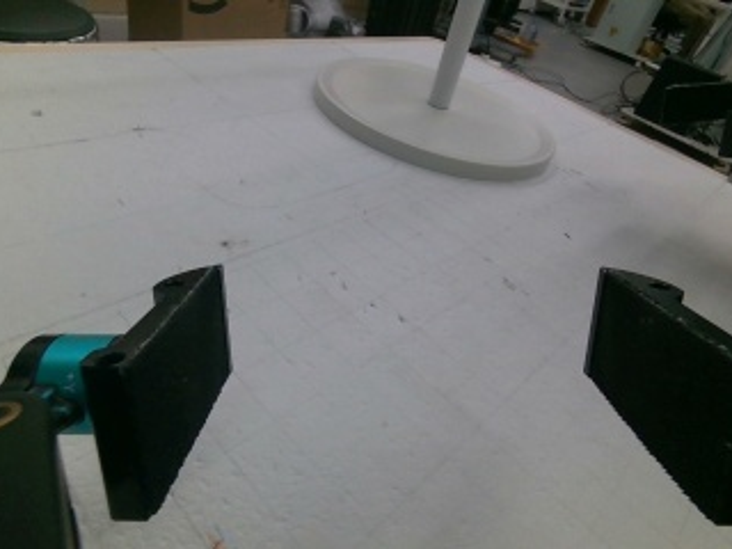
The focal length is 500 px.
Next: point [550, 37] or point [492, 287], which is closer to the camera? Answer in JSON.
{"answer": "point [492, 287]"}

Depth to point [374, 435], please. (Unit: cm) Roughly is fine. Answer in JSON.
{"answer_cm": 18}

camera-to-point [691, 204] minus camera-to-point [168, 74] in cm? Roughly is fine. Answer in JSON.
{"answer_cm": 6}

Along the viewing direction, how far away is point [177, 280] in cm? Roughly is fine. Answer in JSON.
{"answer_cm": 9}

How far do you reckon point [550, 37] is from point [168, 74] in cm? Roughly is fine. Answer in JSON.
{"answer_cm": 378}

